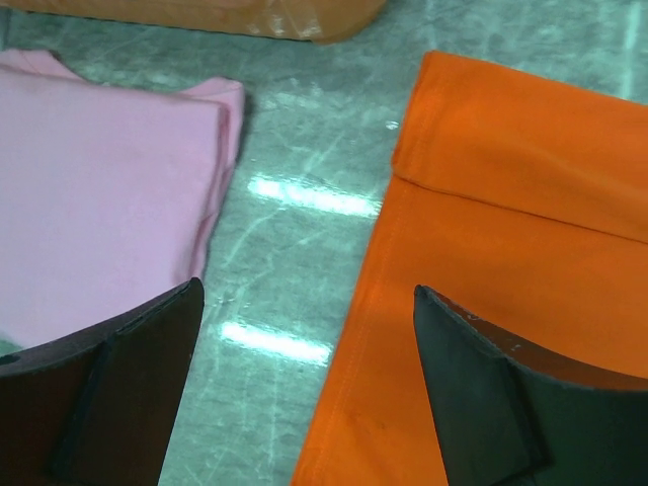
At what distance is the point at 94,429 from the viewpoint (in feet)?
0.265

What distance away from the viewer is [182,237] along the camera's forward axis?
27.7 centimetres

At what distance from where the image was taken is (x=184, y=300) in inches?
5.15

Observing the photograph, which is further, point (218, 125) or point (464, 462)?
point (218, 125)

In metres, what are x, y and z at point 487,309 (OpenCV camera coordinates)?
(0.112, 0.043, 0.268)

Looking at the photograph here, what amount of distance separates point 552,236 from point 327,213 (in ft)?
0.498

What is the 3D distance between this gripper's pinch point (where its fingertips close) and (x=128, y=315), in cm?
6.3

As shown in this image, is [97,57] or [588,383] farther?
[97,57]

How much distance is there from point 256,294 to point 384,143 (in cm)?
14.3

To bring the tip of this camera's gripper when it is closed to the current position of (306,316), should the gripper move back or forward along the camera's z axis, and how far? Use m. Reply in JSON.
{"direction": "forward", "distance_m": 0.140}

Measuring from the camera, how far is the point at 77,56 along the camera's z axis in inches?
12.36

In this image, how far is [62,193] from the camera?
29.1 centimetres

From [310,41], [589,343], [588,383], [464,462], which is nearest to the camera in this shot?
[588,383]

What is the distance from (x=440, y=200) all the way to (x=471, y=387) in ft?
0.644

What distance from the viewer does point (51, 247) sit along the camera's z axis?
0.954 ft

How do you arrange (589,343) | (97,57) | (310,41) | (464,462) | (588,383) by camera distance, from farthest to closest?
(97,57), (310,41), (589,343), (464,462), (588,383)

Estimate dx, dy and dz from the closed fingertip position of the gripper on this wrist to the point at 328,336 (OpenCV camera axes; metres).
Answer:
(0.010, 0.048, 0.138)

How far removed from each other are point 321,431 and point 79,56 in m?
0.347

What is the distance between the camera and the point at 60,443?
0.071 meters

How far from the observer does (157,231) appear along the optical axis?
0.279 m

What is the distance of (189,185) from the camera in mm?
277

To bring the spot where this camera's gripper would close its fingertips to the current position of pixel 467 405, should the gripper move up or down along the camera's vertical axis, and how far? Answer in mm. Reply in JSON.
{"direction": "down", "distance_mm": 20}

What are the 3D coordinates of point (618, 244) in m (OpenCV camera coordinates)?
(0.192, -0.001, 0.255)

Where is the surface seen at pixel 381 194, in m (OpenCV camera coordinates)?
(0.041, -0.036, 0.280)

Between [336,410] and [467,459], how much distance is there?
0.666ft

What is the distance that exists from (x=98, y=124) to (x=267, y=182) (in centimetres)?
13.0
